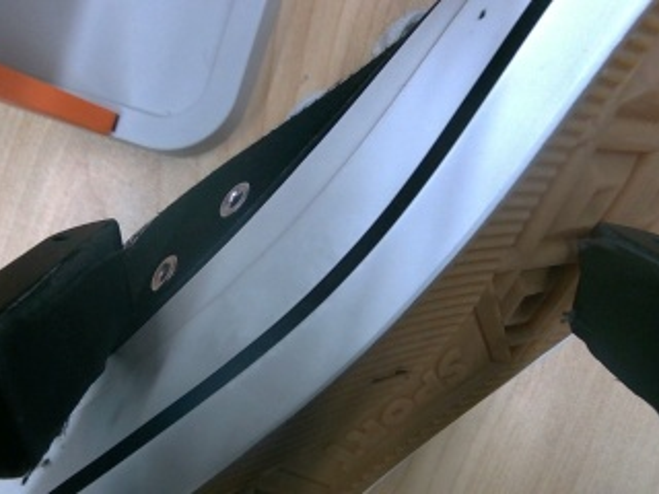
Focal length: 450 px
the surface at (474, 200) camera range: 6.3 cm
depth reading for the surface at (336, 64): 13.3 cm
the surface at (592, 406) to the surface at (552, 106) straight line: 12.1 cm
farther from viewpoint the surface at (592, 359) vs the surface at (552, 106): the surface at (592, 359)
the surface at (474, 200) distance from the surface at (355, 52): 8.8 cm
